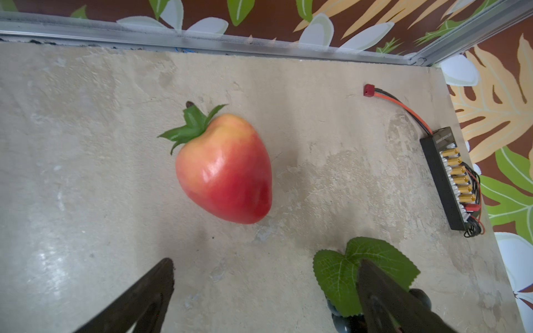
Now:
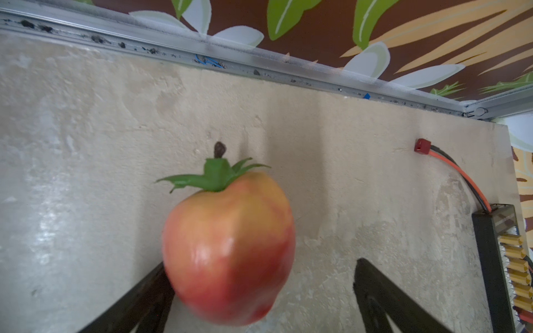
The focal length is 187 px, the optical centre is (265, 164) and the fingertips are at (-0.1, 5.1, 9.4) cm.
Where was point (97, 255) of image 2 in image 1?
[141, 189]
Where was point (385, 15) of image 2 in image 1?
out of view
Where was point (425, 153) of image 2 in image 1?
[371, 95]
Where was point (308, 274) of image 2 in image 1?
[295, 192]
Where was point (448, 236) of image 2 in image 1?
[402, 157]
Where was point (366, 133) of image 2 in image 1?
[322, 86]
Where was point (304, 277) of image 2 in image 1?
[292, 194]
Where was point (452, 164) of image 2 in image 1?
[396, 101]
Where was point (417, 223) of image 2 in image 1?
[374, 149]
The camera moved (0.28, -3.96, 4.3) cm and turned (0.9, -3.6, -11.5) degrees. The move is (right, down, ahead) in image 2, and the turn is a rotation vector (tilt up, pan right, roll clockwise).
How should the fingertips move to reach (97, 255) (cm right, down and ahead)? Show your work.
In image 1: (141, 189)
Lens distortion: small
Corrected for the turn = (141, 189) rotated by (-0.9, 3.6, 11.5) degrees = (154, 168)
Disparity in y = 168 - 255 = -87 px
Pixels from centre = 168 - 164 = 4 px
Depth = (focal length * move down - pixels from centre * move ahead) / disparity = (187 * (-3.96) - 4 * 4.3) / (-87) = (-740.52 - 17.2) / (-87) = -757.72 / (-87) = 8.7 cm
Right of the camera ~ -7.8 cm
Down from the camera ~ 4.0 cm
Offset = (right, down, depth) - fingertips = (-7.8, 4.0, 8.7) - (-0.1, 5.1, 9.4) = (-7.7, -1.1, -0.7) cm
Would closing now pinch that exact spot? no
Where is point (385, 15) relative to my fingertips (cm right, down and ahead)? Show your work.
In image 1: out of view, so can't triangulate
Estimated depth ~ 15.2 cm
Right of the camera ~ 9.8 cm
Down from the camera ~ -11.3 cm
Offset = (right, down, depth) - fingertips = (9.8, -11.3, 15.2) - (-0.1, 5.1, 9.4) = (9.9, -16.4, 5.8) cm
Would closing now pinch that exact spot? no
